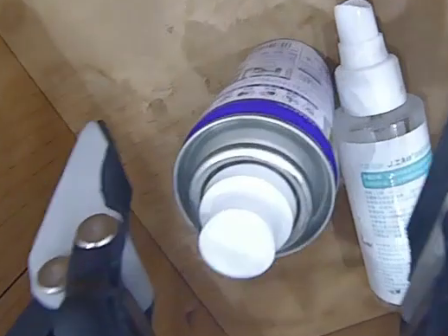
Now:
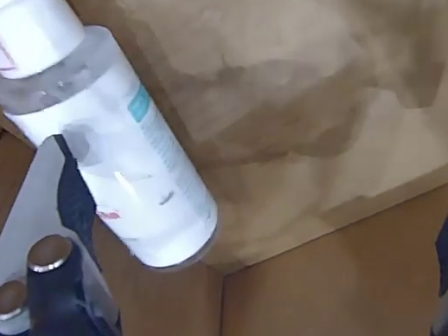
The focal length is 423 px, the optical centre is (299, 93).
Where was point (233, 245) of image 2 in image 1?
[266, 325]
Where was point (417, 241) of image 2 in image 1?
out of view
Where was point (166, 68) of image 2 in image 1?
hidden
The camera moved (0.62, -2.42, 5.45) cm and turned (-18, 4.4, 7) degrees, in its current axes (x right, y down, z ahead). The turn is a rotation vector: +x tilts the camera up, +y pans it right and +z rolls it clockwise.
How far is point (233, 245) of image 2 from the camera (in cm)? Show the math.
Match in image 1: (266, 325)
Lens distortion: small
Corrected for the turn = (266, 325) rotated by (18, -4.4, -7) degrees = (256, 178)
Disparity in y = 178 - 245 = -67 px
Pixels from centre = 178 - 93 = 85 px
Depth = (focal length * move down - pixels from centre * move ahead) / disparity = (423 * (-2.42) - 85 * 5.45) / (-67) = (-1023.66 - 463.25) / (-67) = -1486.91 / (-67) = 22.2 cm
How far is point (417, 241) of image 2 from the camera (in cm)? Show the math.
Match in image 1: out of view, so can't triangulate
Depth by eye: about 19.3 cm
